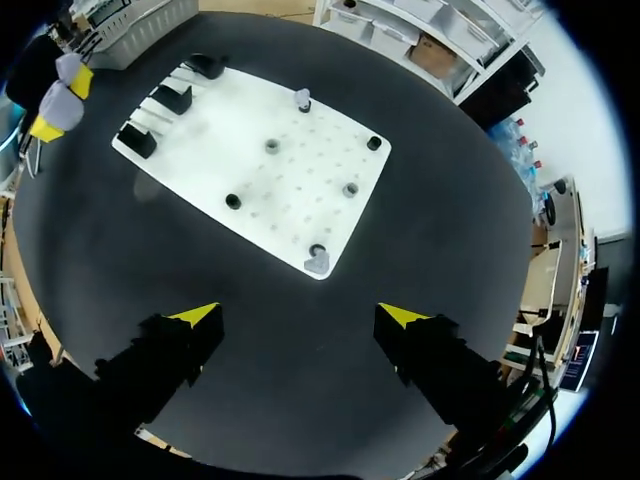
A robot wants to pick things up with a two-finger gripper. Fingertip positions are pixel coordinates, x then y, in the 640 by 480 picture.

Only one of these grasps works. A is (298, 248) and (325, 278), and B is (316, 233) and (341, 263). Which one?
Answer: A

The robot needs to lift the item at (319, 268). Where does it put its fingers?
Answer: [[283, 255], [339, 269]]

